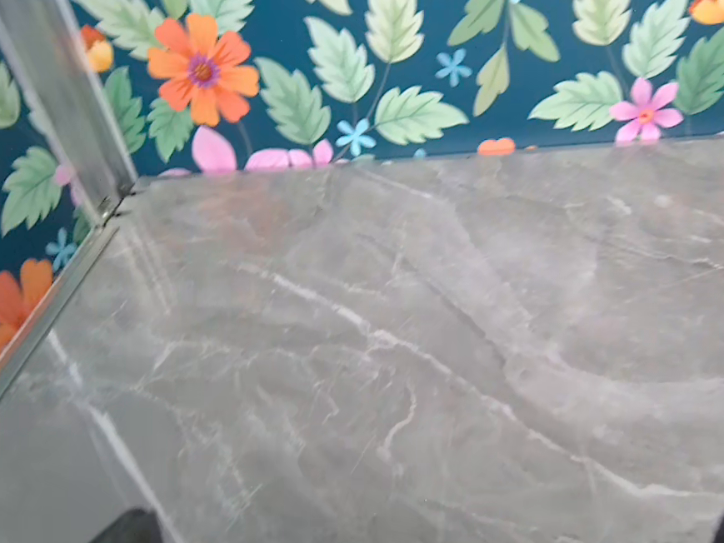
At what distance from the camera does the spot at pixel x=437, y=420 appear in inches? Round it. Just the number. 11
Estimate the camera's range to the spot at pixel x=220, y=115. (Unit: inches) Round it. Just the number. 19
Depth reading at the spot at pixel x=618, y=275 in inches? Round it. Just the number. 13
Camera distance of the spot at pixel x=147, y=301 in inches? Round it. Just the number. 15
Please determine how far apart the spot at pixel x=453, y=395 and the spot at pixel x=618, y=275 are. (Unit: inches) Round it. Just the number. 5
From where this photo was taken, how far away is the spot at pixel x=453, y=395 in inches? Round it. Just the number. 11
